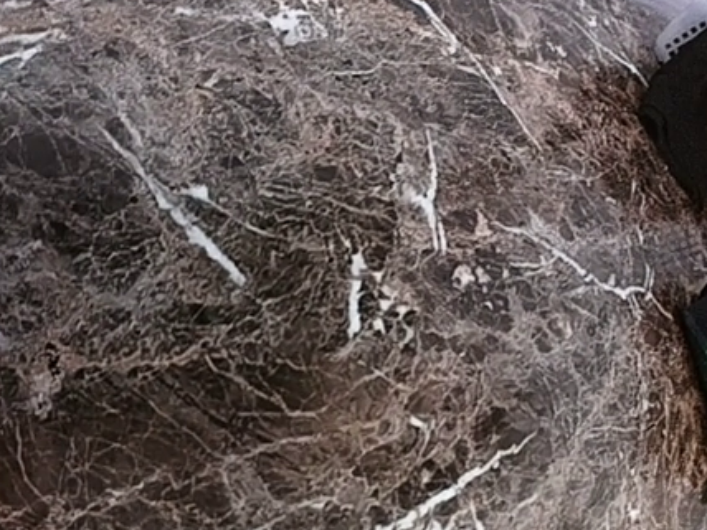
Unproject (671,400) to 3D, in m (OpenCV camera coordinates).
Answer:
(0.261, 0.105, 0.404)

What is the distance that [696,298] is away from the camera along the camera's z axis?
43.5 centimetres

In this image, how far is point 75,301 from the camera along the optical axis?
0.186 meters

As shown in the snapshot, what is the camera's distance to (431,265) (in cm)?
28.4

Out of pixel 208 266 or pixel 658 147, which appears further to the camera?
pixel 658 147

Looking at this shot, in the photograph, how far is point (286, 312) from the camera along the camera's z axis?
9.16 inches

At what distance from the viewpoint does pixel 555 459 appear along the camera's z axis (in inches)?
12.04

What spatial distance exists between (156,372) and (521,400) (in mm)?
198

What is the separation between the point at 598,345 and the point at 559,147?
14.1 cm

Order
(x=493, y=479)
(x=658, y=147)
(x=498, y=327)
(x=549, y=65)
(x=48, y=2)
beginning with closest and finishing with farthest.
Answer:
(x=48, y=2), (x=493, y=479), (x=498, y=327), (x=549, y=65), (x=658, y=147)

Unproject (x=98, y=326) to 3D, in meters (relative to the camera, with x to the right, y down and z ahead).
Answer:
(-0.092, 0.021, 0.189)

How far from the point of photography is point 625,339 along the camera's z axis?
377 mm

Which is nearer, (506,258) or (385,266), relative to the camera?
(385,266)

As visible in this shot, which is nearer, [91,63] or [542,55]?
[91,63]

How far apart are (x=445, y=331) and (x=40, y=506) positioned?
199 mm

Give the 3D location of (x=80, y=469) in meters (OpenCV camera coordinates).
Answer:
(-0.095, 0.070, 0.172)

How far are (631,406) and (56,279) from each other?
367mm

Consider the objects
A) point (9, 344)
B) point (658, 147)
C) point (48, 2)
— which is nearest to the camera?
point (9, 344)

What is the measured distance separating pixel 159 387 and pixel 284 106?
0.461 ft

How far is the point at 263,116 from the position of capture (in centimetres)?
25.1

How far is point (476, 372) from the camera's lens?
0.932 ft

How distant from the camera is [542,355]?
1.042 feet

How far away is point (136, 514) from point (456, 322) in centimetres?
17.8
